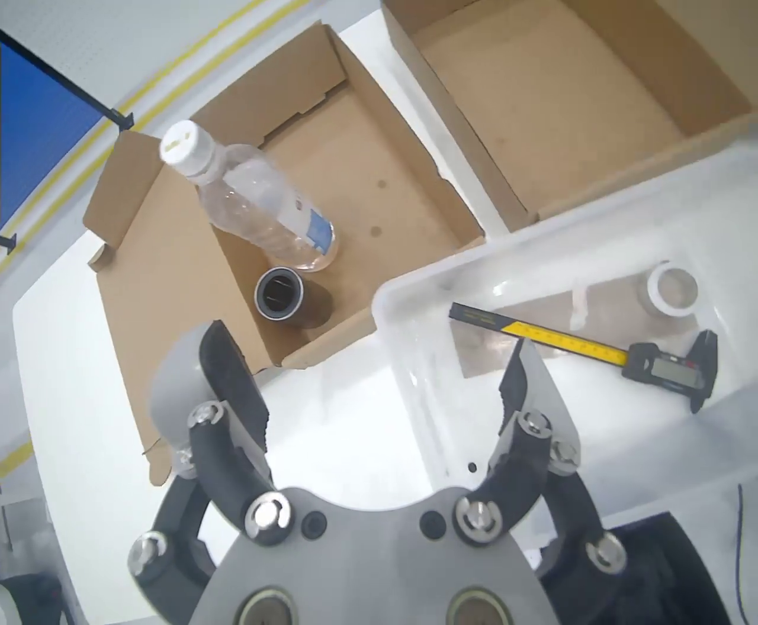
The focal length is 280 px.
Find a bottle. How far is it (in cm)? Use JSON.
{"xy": [249, 198], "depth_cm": 19.8}
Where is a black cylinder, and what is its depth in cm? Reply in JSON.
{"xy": [291, 306], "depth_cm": 25.6}
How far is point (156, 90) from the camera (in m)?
1.719
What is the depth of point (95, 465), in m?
0.393
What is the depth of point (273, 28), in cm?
152.9
